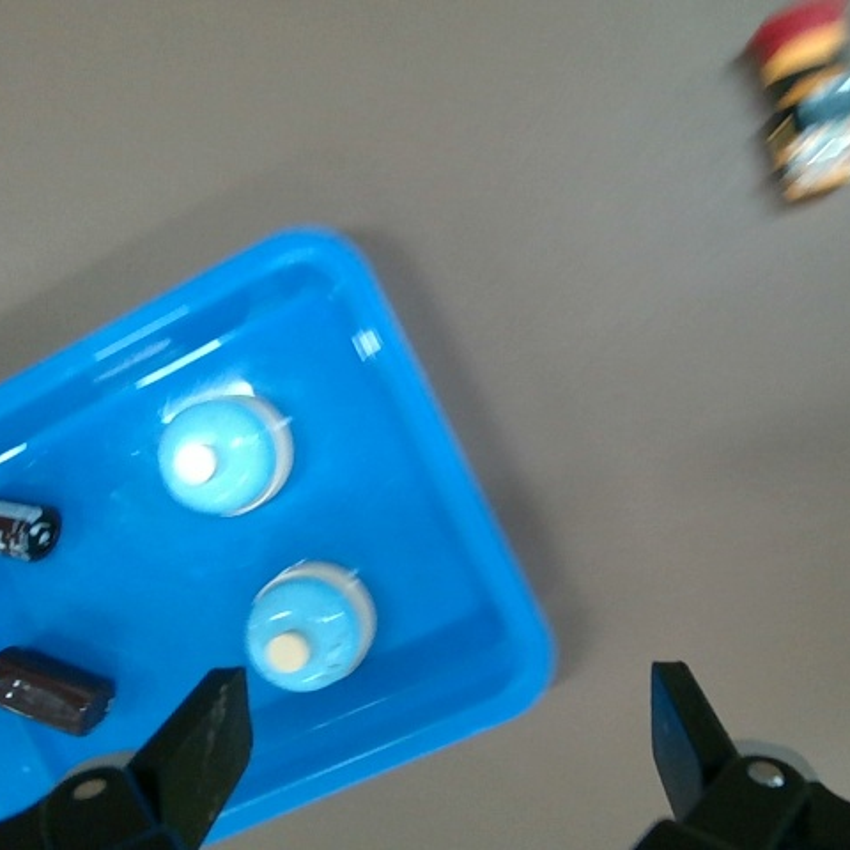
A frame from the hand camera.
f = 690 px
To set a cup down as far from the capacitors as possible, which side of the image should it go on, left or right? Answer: Right.
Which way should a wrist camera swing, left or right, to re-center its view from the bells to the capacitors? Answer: Left.
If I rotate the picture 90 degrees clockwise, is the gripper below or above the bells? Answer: Below.
